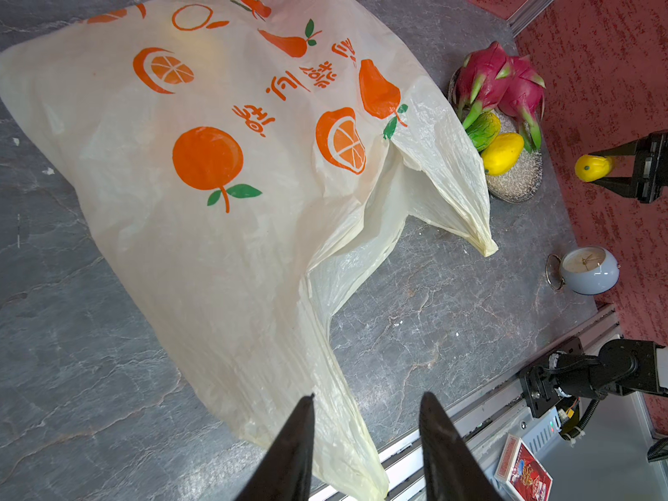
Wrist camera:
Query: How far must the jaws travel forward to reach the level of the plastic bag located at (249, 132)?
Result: Roughly 144 mm
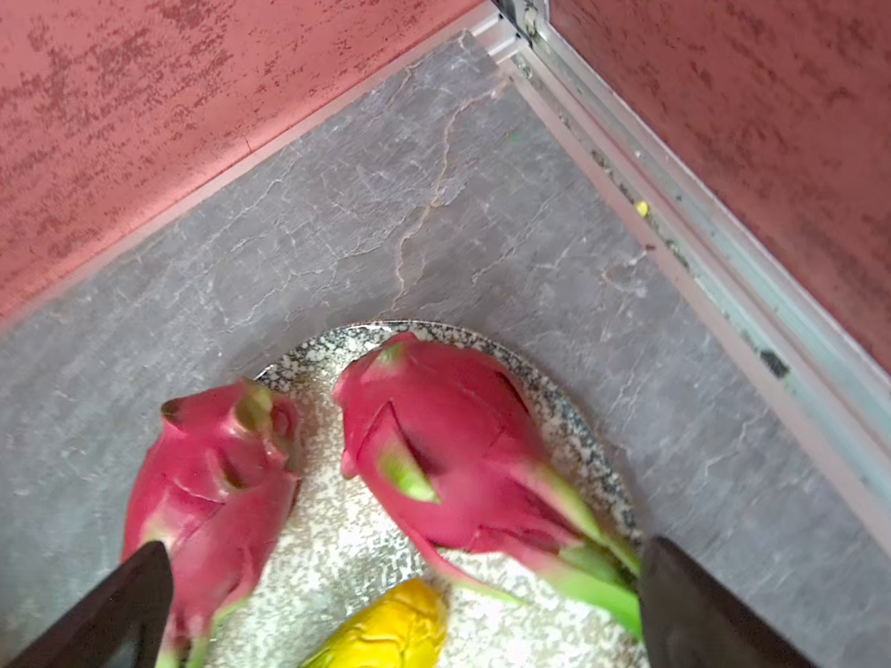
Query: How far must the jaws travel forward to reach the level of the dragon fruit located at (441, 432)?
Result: Roughly 104 mm
